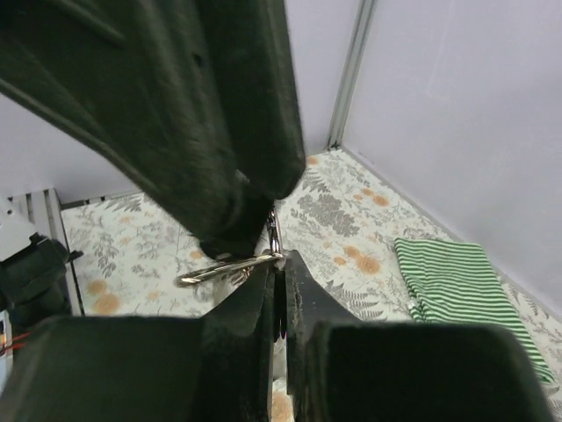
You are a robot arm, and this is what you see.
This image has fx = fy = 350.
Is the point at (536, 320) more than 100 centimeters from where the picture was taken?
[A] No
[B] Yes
A
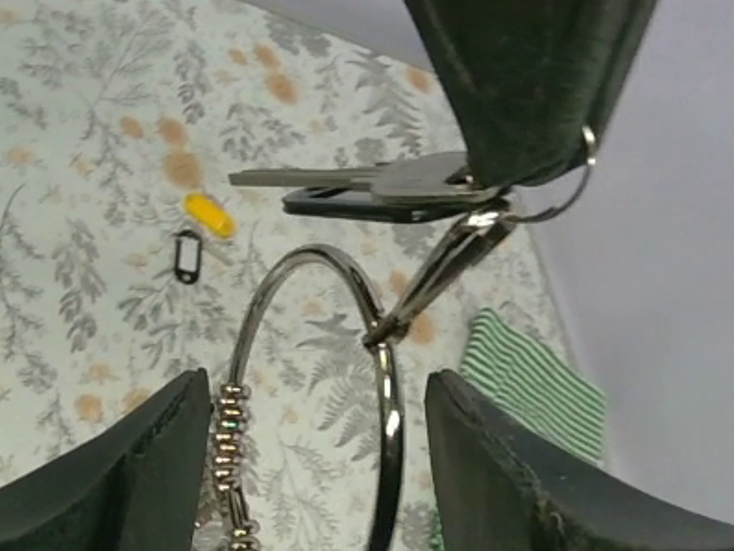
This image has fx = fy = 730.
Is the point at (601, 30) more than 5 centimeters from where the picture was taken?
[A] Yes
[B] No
A
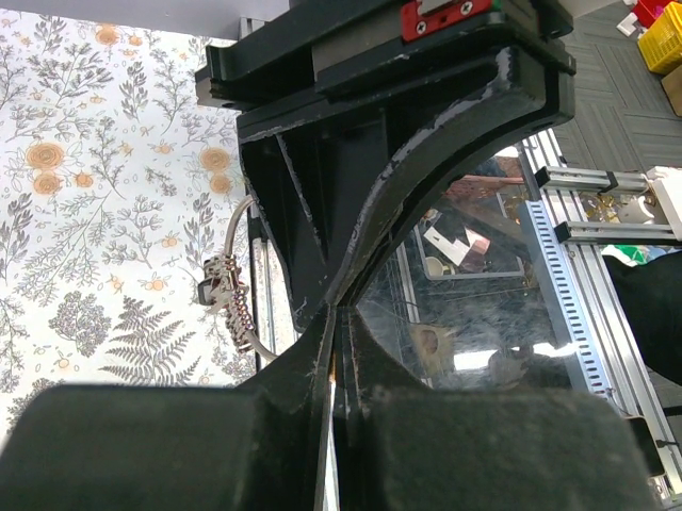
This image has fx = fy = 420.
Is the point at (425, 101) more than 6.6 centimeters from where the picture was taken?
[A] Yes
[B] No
A
